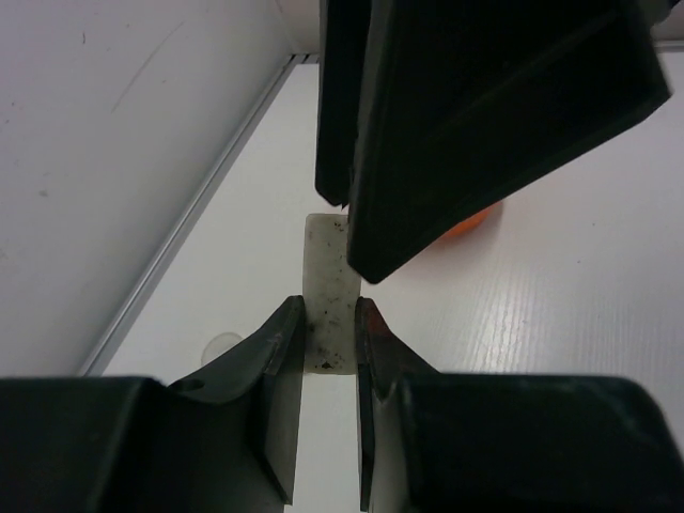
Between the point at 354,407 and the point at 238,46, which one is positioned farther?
the point at 238,46

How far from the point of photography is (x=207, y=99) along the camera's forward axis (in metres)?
0.634

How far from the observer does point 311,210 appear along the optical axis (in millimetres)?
516

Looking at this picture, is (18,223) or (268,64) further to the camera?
(268,64)

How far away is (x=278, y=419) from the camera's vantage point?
8.8cm

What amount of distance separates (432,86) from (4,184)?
0.498m

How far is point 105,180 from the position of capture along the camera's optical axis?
511mm

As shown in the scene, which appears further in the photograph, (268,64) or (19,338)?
(268,64)

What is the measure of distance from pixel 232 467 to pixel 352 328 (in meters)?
0.081

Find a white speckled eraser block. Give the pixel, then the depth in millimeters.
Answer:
(329, 280), 141 millimeters

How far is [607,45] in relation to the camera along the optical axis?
0.267 feet

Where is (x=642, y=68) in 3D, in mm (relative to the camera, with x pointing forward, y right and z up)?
(83, 60, 39)

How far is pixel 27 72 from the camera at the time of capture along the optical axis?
1.394ft

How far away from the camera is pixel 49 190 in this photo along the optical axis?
459 millimetres

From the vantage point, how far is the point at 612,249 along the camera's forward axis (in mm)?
385

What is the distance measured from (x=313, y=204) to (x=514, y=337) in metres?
0.279

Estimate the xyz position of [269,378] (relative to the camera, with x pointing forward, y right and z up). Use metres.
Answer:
(0.080, -0.014, -0.022)

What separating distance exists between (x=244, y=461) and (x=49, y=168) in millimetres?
520
